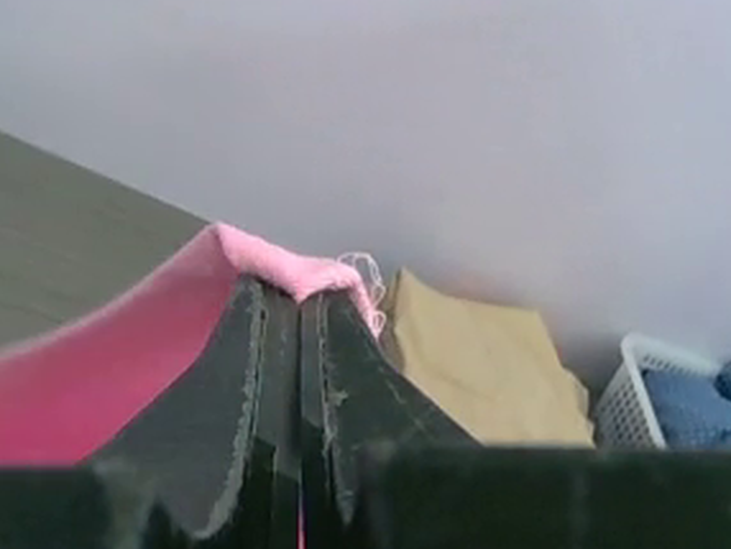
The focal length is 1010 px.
The distance from the camera to point (277, 366) comes out to 103 mm.
Of point (709, 517) and point (121, 287), the one in front from the camera's view is point (709, 517).
Measured from the camera, the farther of point (494, 269) and point (295, 1) is point (494, 269).
The depth of point (479, 391) is 926 mm.
Along the camera's viewing axis, point (85, 34) is 810 mm out.
